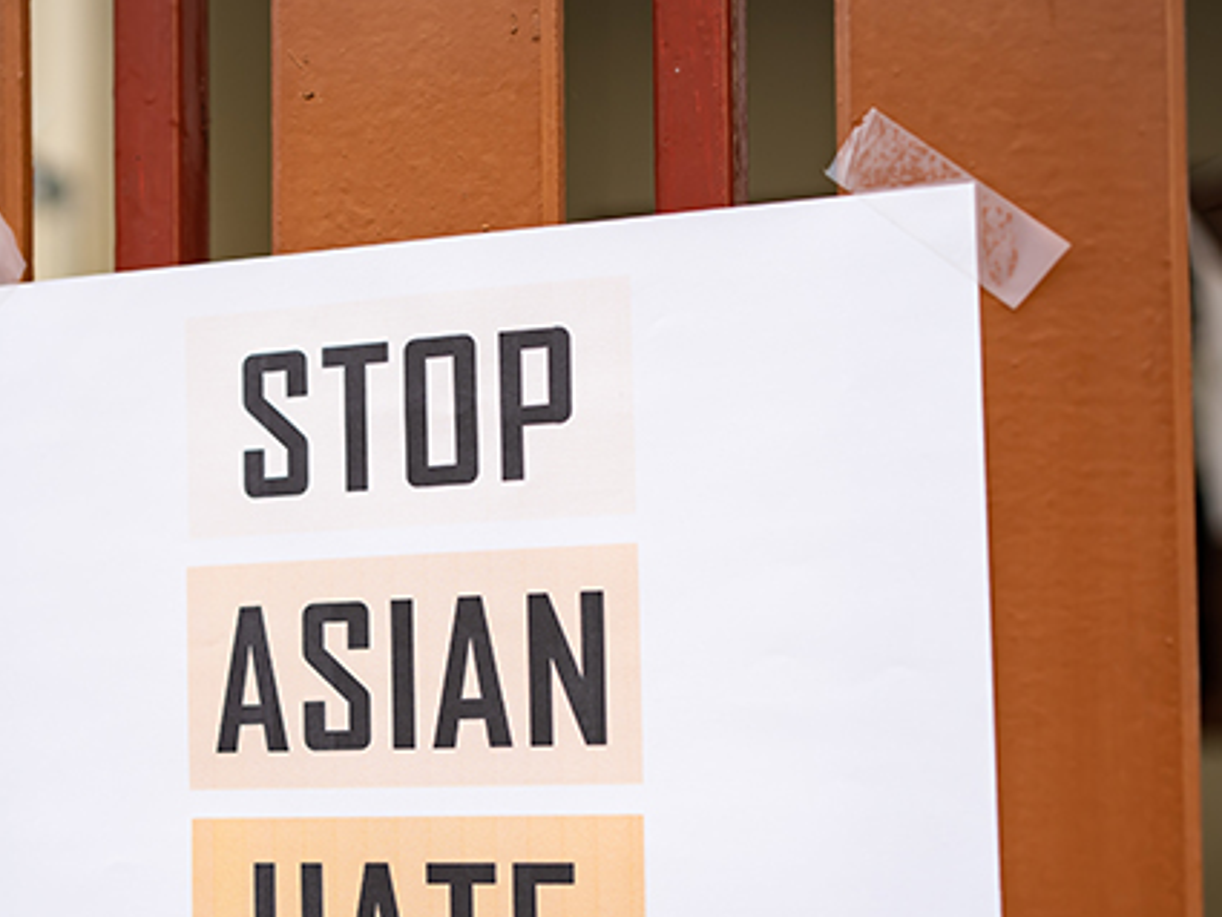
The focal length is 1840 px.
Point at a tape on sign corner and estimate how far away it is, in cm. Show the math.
Position in the image: (996, 217)
Opposite edges: (852, 133), (1048, 271)
Apparent size = √((1048 - 852)² + (271 - 133)²) = 240 px
Actual size ≈ 5.5 cm
Depth = focal length · actual size / apparent size = 1840 · 5.5 / 240 = 42.2 cm
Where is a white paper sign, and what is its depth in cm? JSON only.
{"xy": [472, 688], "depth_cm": 43.9}
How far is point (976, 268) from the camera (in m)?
0.419
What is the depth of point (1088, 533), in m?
0.418
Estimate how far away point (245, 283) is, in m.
0.452
